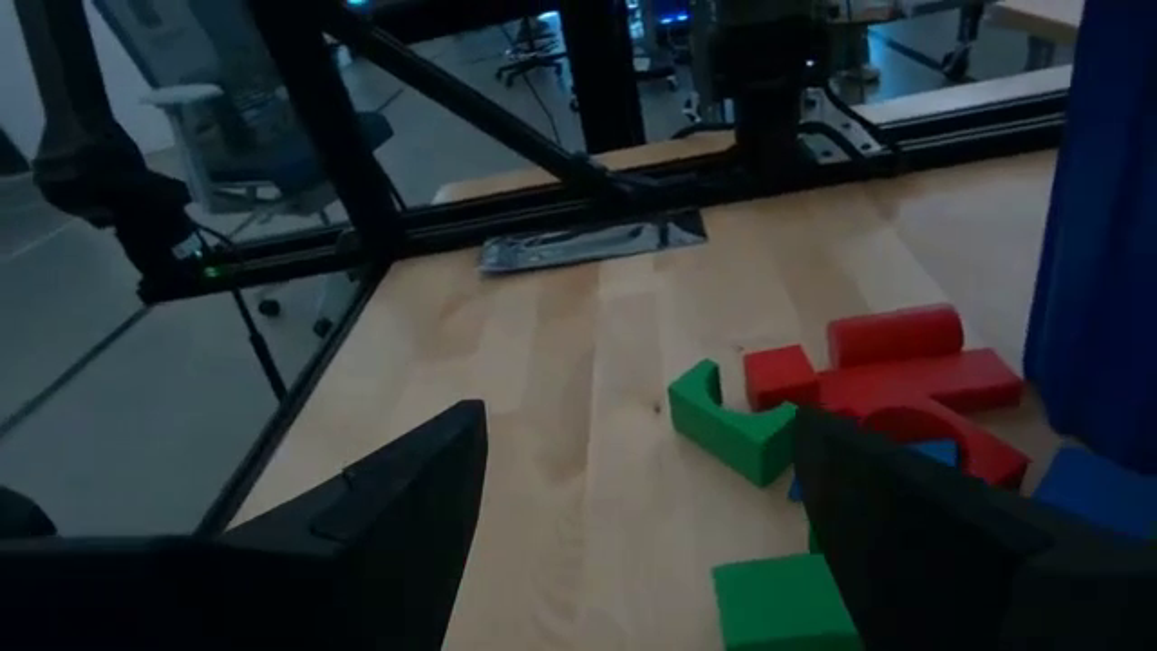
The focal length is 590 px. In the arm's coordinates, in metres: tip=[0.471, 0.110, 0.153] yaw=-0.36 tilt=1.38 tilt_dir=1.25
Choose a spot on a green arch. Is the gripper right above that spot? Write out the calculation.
Green arch: at (733, 425)
Where the gripper would land: below the image
Error right in the image ≈ 0.033 m
Error up in the image ≈ 0.122 m
Image right, in the arm's axes = (cos(yaw), sin(yaw)) = (cos(-0.36), sin(-0.36)) = (0.936, -0.352)
Image up, in the arm's axes = (-sin(yaw), cos(yaw)) = (0.352, 0.936)
Move = error right · image right + error up · image up = 0.033 · (0.936, -0.352) + 0.122 · (0.352, 0.936) = (0.074, 0.103) m
Goal = tip + move = (0.471, 0.110) + (0.074, 0.103) = (0.545, 0.213) m
Distance to move = √(0.074² + 0.103²) = 0.127 m
Lined up (within 0.02 m)? 0.127 ≥ 0.02, so no
